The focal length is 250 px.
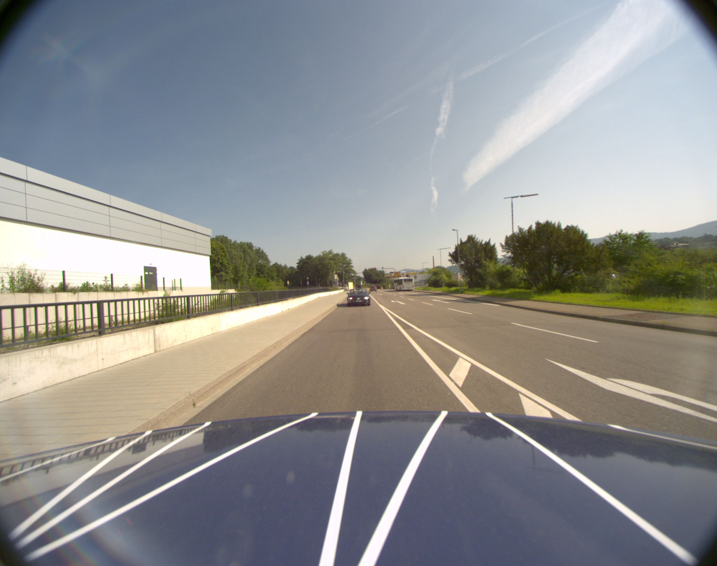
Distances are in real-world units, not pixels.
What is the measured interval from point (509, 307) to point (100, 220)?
2728cm

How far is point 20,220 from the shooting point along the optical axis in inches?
514

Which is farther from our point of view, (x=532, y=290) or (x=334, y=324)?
(x=532, y=290)

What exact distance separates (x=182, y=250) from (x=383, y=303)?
1977 centimetres

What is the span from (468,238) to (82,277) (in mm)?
39274

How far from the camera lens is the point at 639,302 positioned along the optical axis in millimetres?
11572

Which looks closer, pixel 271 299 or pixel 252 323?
pixel 252 323

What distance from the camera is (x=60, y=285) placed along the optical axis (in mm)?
14704

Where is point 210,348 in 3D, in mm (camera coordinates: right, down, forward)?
(-4077, 1707, 6854)

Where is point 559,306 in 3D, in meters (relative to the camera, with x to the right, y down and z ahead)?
(10.73, 1.14, 13.54)

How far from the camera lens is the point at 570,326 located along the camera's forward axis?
9040 mm

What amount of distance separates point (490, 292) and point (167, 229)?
3138cm

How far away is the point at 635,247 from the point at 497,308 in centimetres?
3179

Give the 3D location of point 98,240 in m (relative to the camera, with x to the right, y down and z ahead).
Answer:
(-17.56, -3.03, 16.88)

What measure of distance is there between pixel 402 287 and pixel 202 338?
5017cm

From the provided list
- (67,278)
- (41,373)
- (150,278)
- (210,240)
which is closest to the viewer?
(41,373)

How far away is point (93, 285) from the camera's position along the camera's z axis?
14221 mm

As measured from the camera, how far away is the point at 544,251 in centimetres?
1863

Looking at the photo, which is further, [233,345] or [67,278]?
[67,278]

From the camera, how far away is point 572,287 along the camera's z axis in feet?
56.6

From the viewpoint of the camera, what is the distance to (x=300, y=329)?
9.51 meters

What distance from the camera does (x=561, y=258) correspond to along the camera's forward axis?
18.9 metres

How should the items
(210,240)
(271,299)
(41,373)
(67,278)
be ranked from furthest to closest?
(210,240)
(67,278)
(271,299)
(41,373)
